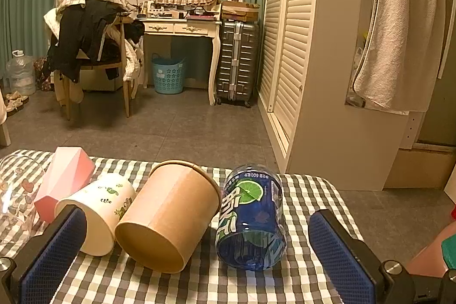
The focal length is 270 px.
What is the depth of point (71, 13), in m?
1.30
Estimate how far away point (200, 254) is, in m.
0.26
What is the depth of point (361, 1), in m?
0.84
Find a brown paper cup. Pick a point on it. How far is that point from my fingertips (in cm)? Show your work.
Where the fingertips would meet: pixel (200, 205), depth ≈ 12.9 cm
Brown paper cup: pixel (171, 212), depth ≈ 22.2 cm
Ahead = object depth - fingertip depth = 22.2 - 12.9 = 9.3 cm
Right of the fingertips ≈ -2.4 cm
Down from the fingertips ≈ 3.3 cm
Total distance = √(ahead² + right² + down²) = √(9.3² + (-2.4)² + 3.3²) = 10.2 cm
